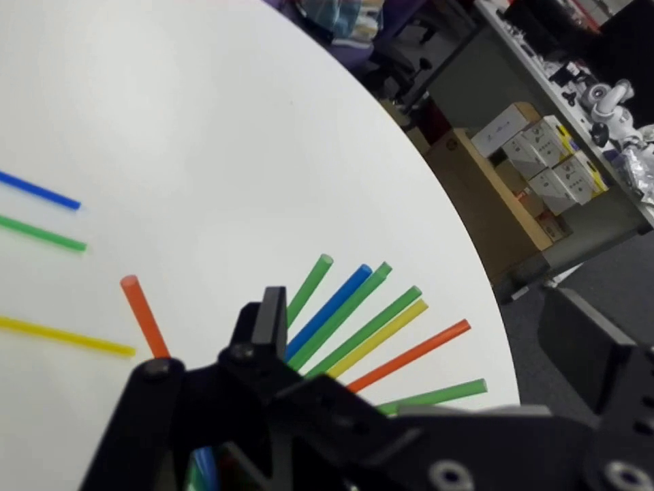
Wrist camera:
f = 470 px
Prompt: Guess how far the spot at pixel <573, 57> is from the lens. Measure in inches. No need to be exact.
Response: 82

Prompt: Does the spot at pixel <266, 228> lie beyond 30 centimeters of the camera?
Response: Yes.

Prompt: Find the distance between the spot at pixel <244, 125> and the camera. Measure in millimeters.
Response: 666

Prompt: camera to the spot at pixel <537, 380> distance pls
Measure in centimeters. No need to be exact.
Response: 204

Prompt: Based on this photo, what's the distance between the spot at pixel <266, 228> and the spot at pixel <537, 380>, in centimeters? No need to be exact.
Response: 186

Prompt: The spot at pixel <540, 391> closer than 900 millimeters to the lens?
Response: No.

